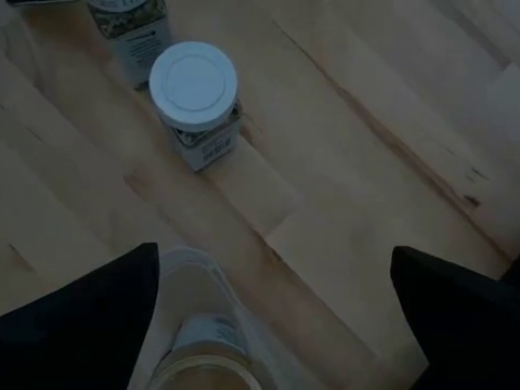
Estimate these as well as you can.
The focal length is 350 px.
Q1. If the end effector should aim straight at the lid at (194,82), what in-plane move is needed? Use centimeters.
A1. Roughly 3.8 cm to the left and 4.7 cm up.

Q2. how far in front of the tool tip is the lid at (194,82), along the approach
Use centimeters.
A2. 9.2 cm along the approach axis.

